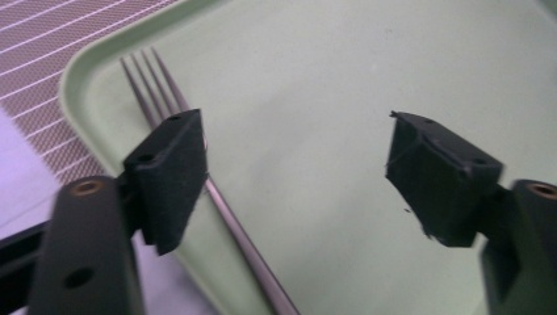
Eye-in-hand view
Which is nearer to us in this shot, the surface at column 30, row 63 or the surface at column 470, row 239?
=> surface at column 470, row 239
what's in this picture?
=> a metal fork lying on a pale green tray, with two dark gripper fingers in the foreground.
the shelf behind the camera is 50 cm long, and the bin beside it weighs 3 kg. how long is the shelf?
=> 50 cm
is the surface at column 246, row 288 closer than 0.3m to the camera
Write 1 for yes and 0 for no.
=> 1
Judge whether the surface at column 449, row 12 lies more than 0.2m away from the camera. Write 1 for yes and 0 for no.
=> 1
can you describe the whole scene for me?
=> a pale greenish tray with a raised rim and rounded corner fills most of the view, and a metal fork lies along its left side. two black gripper fingers reach in from the left and right edges. beyond the tray on the left there's a purplish surface, part of it patterned with light lines.
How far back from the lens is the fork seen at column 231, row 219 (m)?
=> 0.153
